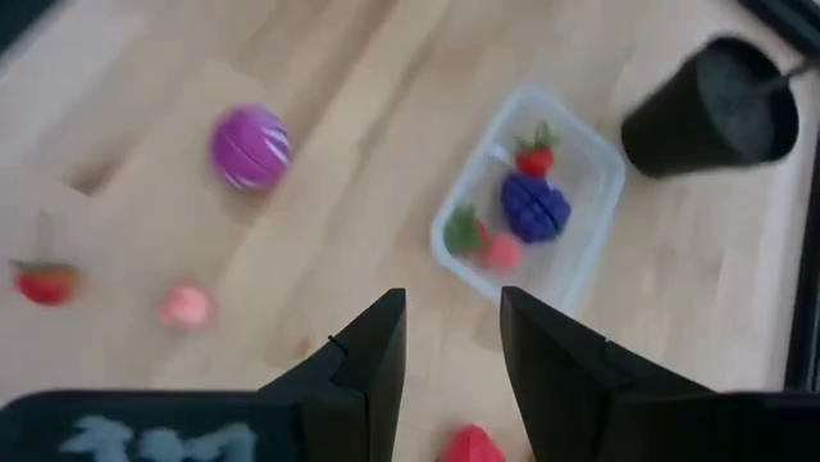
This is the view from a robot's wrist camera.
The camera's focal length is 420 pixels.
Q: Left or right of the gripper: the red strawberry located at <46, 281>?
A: Left.
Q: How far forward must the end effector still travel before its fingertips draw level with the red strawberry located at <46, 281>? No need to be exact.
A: ~5 in.
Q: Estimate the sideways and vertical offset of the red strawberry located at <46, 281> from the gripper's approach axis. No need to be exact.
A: Left 9 in / down 2 in.
